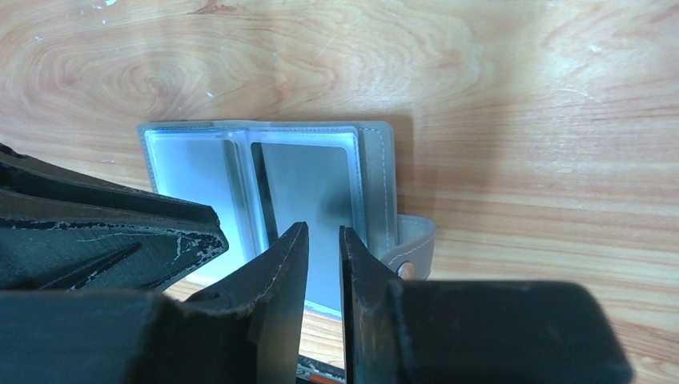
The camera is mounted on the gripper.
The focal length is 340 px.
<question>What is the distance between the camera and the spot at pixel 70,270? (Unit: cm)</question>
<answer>Approximately 12.1 cm.</answer>
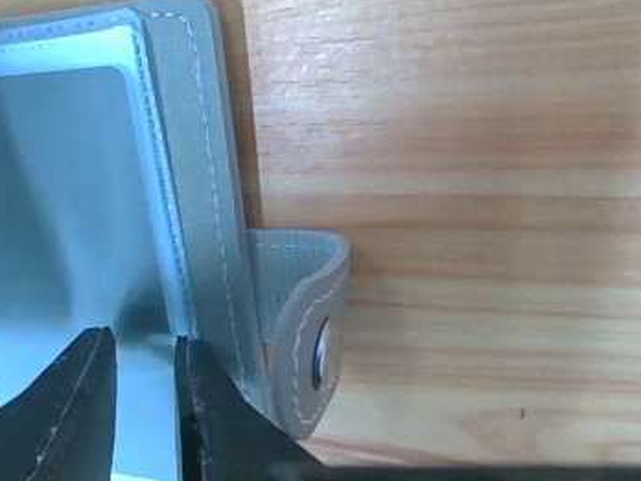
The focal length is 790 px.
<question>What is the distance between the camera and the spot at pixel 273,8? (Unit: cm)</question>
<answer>Approximately 12.7 cm.</answer>
